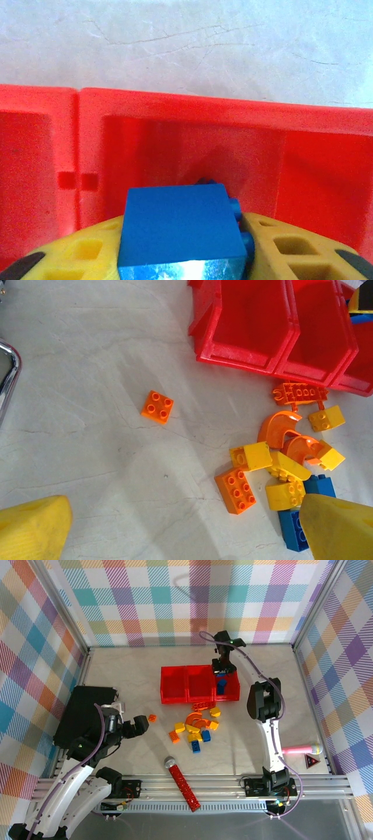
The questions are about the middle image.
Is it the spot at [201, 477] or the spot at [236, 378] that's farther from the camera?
The spot at [236, 378] is the more distant one.
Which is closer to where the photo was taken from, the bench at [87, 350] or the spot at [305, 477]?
The bench at [87, 350].
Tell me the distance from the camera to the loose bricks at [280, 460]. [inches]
It's about 11.6 inches away.
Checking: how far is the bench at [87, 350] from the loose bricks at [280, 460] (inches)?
Around 10.8 inches.
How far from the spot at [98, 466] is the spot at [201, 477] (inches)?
Approximately 4.8 inches.
